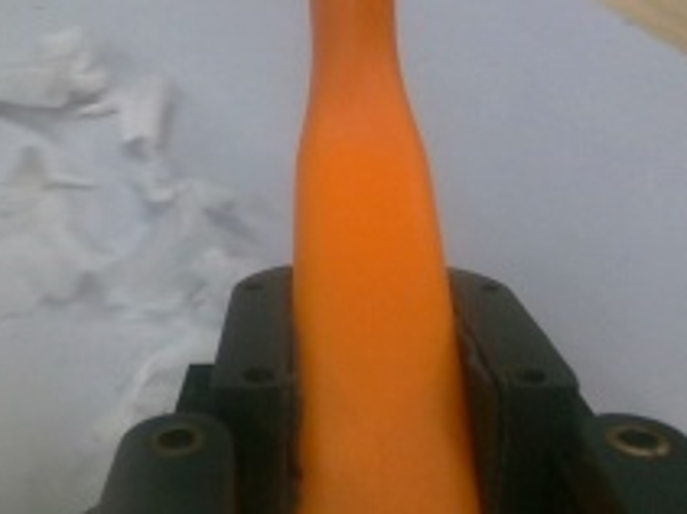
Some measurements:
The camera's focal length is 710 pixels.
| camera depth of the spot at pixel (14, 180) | 18.8 cm |
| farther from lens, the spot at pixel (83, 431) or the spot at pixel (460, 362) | The spot at pixel (83, 431) |
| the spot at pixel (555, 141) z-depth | 21.8 cm |
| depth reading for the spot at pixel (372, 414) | 8.0 cm |
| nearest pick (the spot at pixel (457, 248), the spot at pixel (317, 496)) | The spot at pixel (317, 496) |
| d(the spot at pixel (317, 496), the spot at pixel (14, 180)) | 14.9 cm |
